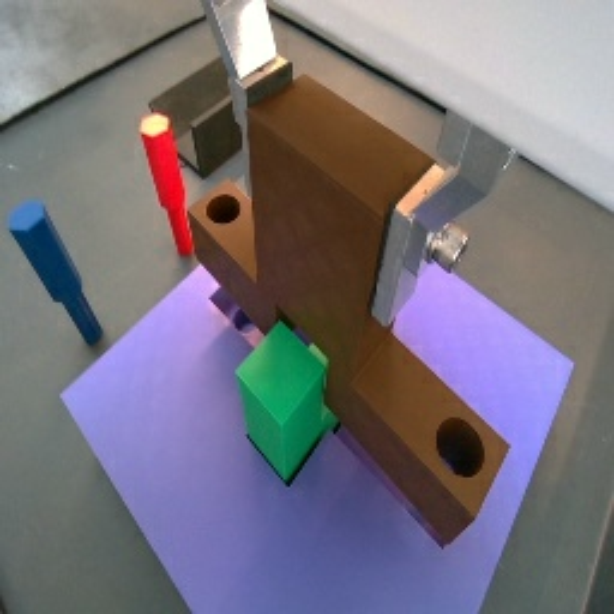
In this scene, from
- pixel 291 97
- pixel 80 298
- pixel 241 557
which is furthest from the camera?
pixel 80 298

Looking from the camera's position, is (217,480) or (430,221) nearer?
(430,221)

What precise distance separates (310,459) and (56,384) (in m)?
0.213

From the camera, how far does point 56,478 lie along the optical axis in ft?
0.845

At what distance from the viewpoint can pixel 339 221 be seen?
4.84 inches

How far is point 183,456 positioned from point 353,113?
16.1cm

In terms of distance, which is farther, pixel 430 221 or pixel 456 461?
pixel 456 461

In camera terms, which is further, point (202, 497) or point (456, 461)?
point (202, 497)

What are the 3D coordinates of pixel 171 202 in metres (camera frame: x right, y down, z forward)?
(-0.106, -0.066, 0.310)

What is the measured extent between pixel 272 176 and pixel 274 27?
51.5cm

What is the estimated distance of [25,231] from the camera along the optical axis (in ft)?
0.750

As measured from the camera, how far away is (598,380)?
0.294 m

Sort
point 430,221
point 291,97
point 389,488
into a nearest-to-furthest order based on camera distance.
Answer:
1. point 430,221
2. point 291,97
3. point 389,488

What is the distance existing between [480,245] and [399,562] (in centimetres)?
25.5

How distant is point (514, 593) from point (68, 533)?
0.926 feet

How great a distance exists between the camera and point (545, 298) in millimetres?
331

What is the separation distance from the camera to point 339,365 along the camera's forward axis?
166 millimetres

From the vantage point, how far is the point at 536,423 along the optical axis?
221 millimetres

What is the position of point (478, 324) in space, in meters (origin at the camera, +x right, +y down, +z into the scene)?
(0.121, 0.008, 0.252)

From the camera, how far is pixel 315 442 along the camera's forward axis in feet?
0.712

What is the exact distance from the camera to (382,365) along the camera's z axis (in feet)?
0.559

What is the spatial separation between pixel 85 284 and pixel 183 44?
1.128ft

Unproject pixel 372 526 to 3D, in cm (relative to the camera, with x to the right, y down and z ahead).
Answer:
(3.8, 8.4, 19.4)
